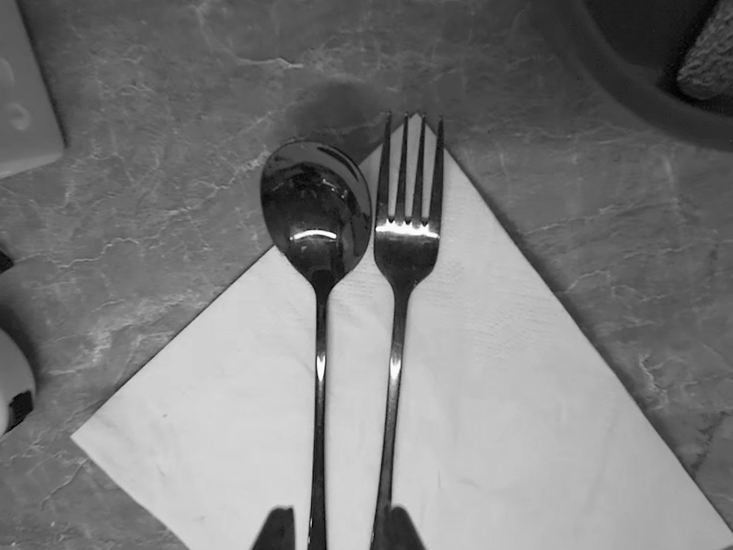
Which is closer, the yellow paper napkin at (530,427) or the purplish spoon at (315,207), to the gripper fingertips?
purplish spoon
